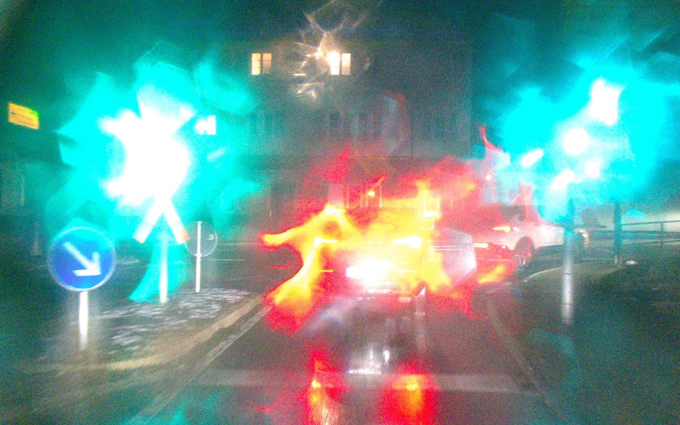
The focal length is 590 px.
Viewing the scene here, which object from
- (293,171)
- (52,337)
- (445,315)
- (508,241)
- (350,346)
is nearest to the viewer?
(52,337)

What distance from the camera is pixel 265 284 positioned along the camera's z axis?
13002 mm

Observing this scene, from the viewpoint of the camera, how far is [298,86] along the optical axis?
30.8m

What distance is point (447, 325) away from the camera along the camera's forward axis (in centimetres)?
805

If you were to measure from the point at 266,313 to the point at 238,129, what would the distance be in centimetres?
2299

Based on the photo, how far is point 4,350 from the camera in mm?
6434

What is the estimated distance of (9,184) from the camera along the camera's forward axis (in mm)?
30196

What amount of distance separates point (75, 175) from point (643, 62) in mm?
28193

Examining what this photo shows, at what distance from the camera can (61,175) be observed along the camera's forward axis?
3010 cm

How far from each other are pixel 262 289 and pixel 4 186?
23.7 metres

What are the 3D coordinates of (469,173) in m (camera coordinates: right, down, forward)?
(8.23, -2.40, 37.25)

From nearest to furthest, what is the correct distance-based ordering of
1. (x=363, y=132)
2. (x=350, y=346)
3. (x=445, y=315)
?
(x=350, y=346), (x=445, y=315), (x=363, y=132)

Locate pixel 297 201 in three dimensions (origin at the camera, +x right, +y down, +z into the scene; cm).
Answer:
(-224, -57, 3093)

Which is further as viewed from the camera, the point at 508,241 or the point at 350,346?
the point at 508,241

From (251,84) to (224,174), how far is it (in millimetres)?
4709

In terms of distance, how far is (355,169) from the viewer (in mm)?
30524

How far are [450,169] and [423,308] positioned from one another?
22766 mm

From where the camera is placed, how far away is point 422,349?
674 cm

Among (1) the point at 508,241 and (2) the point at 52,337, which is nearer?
(2) the point at 52,337

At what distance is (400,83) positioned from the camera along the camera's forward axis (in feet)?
100

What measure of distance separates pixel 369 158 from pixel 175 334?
24301 mm

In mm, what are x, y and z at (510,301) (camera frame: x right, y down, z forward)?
(3001, 1498, 10297)
